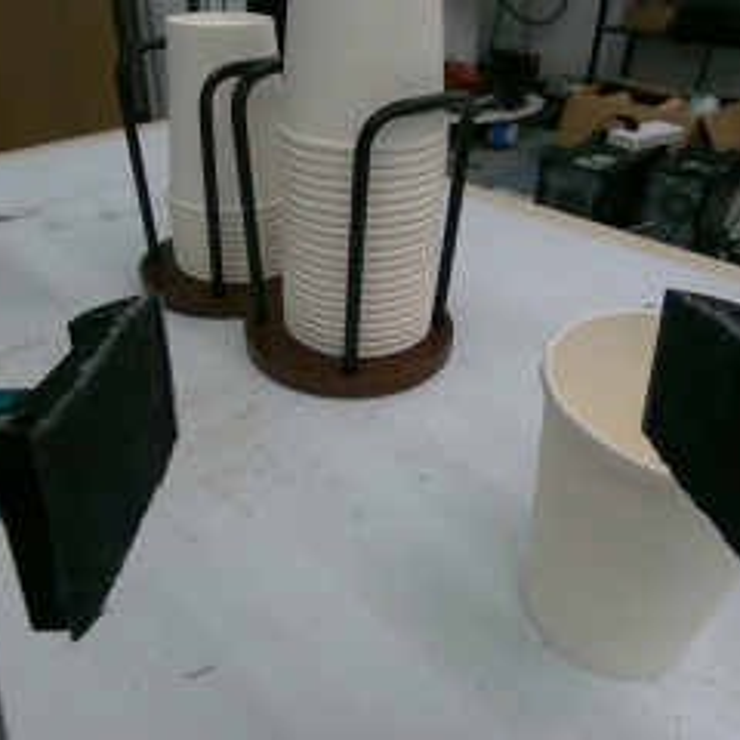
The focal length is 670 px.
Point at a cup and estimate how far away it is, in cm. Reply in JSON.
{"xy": [627, 501], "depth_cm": 15.4}
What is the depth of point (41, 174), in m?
0.56
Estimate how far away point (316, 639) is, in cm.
20.9
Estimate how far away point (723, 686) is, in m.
0.20
